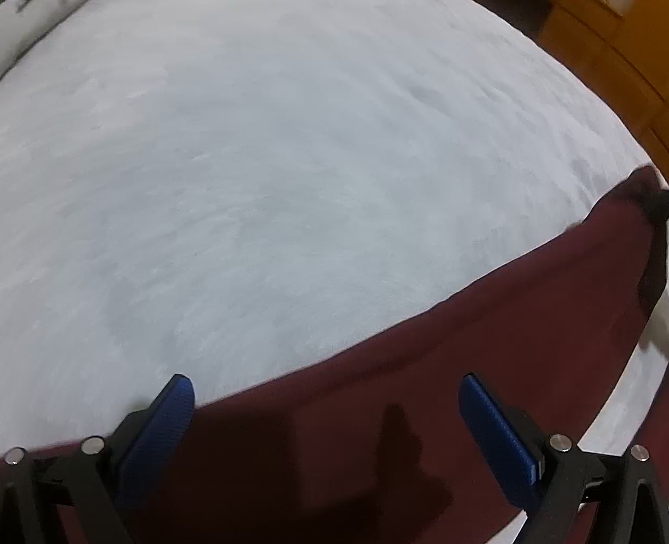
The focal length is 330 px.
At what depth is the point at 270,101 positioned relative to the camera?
24.7cm

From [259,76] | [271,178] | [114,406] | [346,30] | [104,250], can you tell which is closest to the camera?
[114,406]

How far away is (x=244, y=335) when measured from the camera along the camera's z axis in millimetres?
164

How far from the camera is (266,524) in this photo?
114 millimetres

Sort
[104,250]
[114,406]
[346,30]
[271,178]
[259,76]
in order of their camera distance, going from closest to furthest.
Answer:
[114,406], [104,250], [271,178], [259,76], [346,30]

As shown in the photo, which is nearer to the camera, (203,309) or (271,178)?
(203,309)

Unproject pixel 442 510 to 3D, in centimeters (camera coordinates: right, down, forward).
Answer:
(5.5, 11.8, 12.6)

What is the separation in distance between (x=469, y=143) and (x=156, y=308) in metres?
0.28

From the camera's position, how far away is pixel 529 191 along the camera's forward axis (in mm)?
249

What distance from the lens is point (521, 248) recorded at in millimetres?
220

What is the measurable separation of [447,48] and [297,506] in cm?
50.0

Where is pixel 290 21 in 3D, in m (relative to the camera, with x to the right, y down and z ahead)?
(-0.053, -0.320, 0.328)

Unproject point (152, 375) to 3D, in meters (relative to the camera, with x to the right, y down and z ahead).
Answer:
(-0.094, 0.053, 0.146)

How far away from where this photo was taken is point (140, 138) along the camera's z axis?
0.21 metres

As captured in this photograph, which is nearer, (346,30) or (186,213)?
(186,213)

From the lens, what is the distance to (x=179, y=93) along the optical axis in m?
0.24

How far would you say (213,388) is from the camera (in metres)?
0.15

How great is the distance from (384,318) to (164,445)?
0.13m

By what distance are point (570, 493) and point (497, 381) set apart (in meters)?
0.12

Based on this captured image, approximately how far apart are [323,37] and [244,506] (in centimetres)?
43.2

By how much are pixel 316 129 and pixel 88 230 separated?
18.2 cm

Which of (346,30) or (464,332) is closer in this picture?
(464,332)

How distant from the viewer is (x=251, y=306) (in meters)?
0.17
